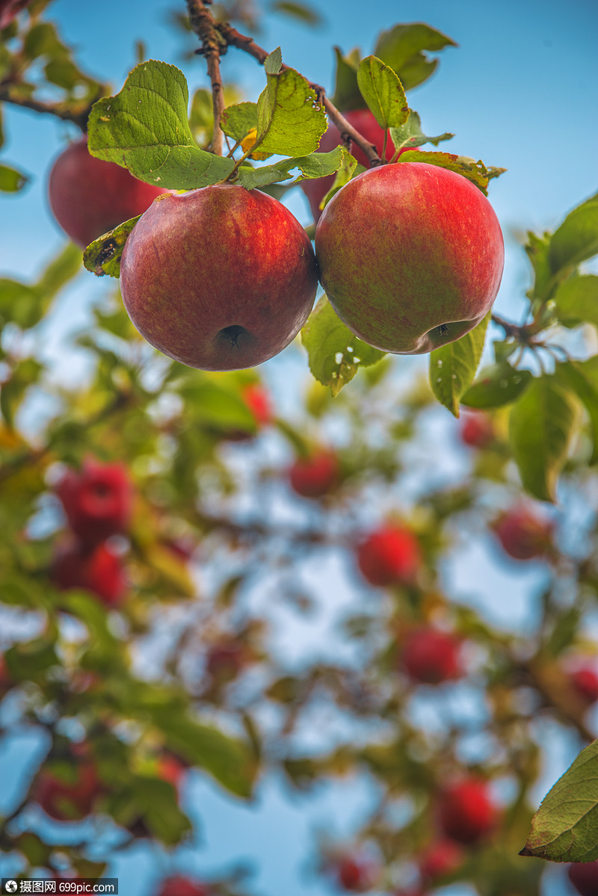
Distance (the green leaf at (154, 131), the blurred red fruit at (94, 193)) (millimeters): 175
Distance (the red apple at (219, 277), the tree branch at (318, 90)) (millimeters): 96
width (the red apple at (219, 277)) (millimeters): 74
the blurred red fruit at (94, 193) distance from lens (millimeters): 501
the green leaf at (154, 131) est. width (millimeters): 36
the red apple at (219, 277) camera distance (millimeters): 337
